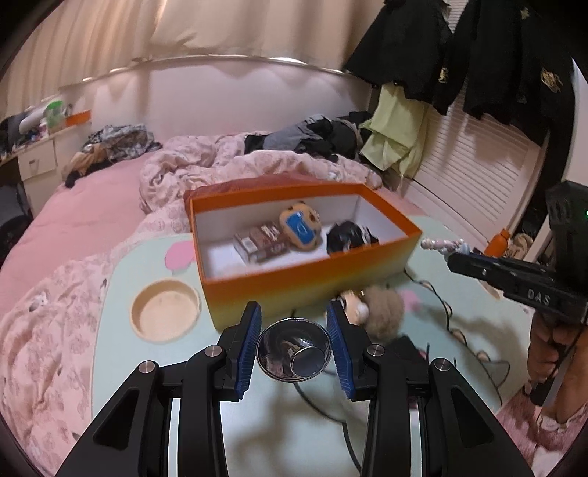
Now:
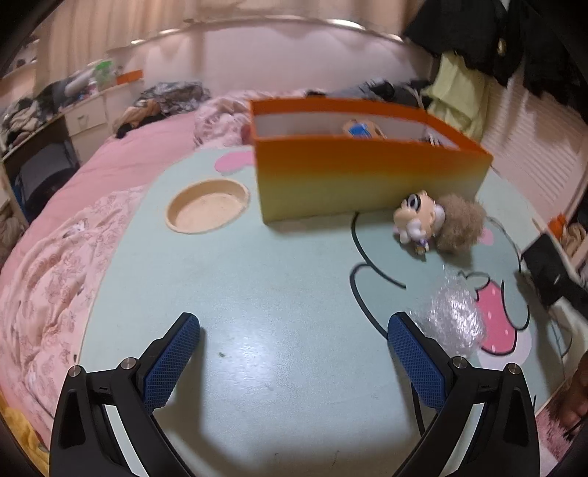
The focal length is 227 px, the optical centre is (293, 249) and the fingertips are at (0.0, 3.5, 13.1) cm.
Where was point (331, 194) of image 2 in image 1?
[270, 306]
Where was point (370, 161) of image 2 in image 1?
[301, 282]
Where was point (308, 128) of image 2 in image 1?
[247, 221]
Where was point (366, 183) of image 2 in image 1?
[299, 293]
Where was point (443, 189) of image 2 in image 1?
[371, 275]
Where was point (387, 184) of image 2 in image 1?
[318, 288]
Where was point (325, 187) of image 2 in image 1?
[264, 304]
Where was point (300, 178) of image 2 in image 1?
[242, 303]
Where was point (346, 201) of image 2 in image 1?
[283, 306]
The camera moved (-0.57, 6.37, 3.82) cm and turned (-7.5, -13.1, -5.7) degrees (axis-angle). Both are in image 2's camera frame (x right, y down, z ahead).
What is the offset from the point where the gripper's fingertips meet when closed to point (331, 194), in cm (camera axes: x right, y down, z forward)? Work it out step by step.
Match in image 1: (270, 306)
Lens distortion: small
Without the rotation = (270, 306) rotated by (7.5, 13.1, 5.7) degrees = (318, 275)
Shift in y = 275 - 194 = 81 px
Pixels from centre = 275 - 249 = 26 px
Depth = (focal length × move down - pixels from centre × move ahead) / shift = (227 × 6.37 - 26 × 3.82) / 81 = (1445.99 - 99.32) / 81 = 1346.67 / 81 = 16.6 cm
Right of the camera ≈ 2.8 cm
Down from the camera ≈ -4.2 cm
Offset = (right, down, depth) - fingertips = (2.8, -4.2, 16.6) - (0.0, 3.5, 13.1) = (2.8, -7.7, 3.5) cm
Between the fingers? no
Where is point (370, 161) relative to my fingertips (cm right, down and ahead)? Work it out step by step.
Match in image 1: (301, 282)
Lens distortion: too large to triangulate
Depth by eye ≈ 14.0 cm
Right of the camera ≈ 5.2 cm
Down from the camera ≈ -6.0 cm
Offset = (right, down, depth) - fingertips = (5.2, -6.0, 14.0) - (0.0, 3.5, 13.1) = (5.2, -9.5, 0.9) cm
Between the fingers? no
